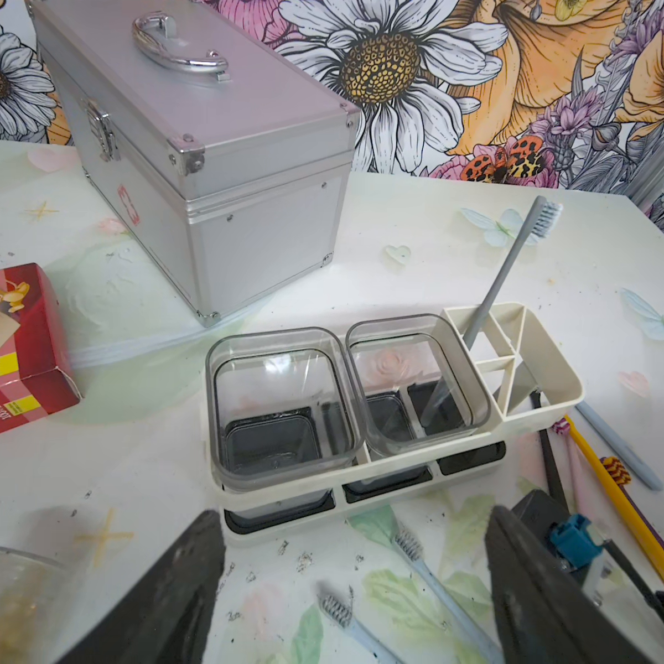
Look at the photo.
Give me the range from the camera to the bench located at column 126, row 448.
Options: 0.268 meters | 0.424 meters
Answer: 0.268 meters
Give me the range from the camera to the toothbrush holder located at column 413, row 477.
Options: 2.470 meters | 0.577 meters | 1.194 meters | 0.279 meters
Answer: 0.279 meters
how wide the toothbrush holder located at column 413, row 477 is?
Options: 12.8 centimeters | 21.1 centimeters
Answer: 12.8 centimeters
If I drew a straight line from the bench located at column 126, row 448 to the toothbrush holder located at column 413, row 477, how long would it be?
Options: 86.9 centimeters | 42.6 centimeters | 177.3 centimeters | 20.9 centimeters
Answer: 20.9 centimeters
